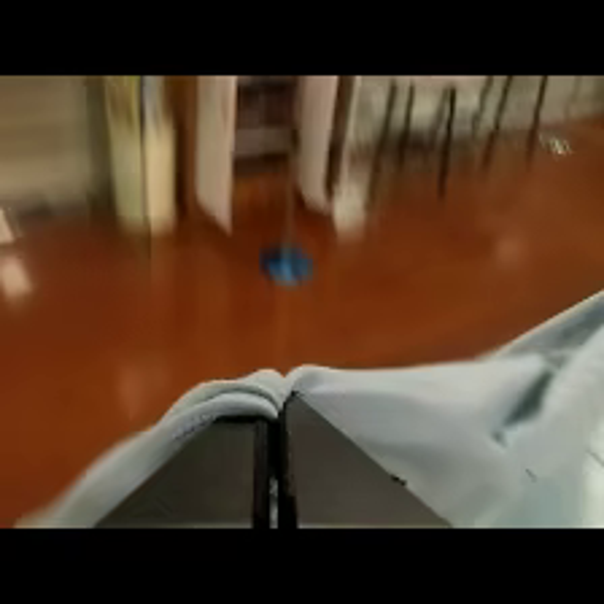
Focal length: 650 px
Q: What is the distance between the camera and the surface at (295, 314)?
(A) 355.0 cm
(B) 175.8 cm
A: B
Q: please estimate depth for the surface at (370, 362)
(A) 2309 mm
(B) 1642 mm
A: B
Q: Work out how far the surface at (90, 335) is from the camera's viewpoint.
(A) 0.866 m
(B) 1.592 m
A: B
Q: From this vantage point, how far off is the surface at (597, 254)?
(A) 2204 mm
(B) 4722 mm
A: A
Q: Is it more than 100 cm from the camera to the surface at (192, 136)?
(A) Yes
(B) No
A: A
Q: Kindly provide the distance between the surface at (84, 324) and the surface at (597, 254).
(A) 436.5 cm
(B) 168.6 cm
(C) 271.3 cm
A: B
